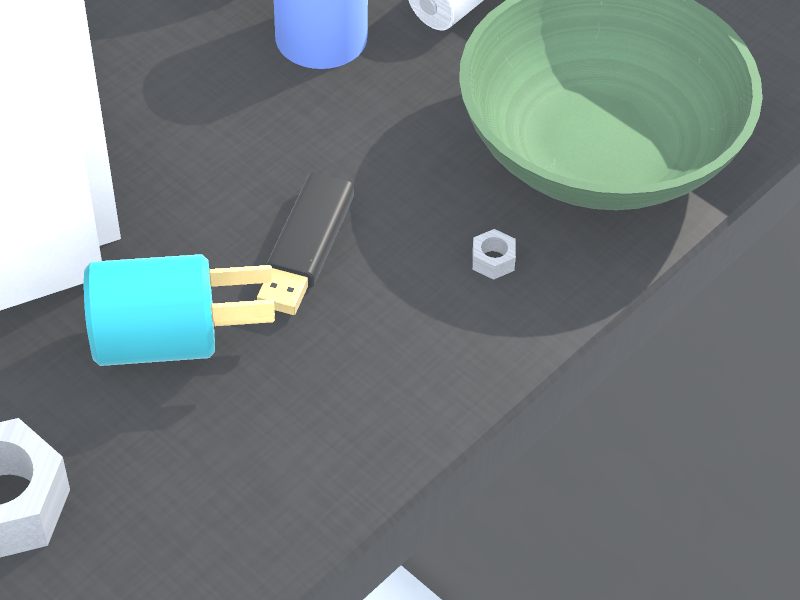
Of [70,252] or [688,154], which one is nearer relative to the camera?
[70,252]

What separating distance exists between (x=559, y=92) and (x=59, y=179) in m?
0.177

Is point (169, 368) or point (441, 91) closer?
point (169, 368)

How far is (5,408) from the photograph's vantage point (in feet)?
1.733

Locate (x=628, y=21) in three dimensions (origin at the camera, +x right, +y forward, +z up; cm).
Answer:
(7.5, 60.5, 9.2)

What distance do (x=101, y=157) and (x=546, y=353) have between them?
0.470 ft

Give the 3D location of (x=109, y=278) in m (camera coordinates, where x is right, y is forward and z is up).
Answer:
(-0.082, 0.517, 0.006)

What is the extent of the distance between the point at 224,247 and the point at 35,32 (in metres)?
0.116

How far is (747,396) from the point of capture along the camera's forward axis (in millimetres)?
1052

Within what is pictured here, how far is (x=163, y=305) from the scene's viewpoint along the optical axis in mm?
515

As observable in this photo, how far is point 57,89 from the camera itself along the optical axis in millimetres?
489

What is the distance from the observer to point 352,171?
58.7 cm

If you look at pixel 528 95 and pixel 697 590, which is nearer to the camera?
pixel 528 95

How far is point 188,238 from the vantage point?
569mm

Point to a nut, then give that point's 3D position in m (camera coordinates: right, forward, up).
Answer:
(497, 245), at (0.030, 0.566, 0.017)

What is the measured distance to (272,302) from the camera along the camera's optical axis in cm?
52.3

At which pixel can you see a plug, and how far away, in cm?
(164, 307), 51.6 cm

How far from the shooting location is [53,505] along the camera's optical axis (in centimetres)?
49.8

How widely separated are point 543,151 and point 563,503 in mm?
727
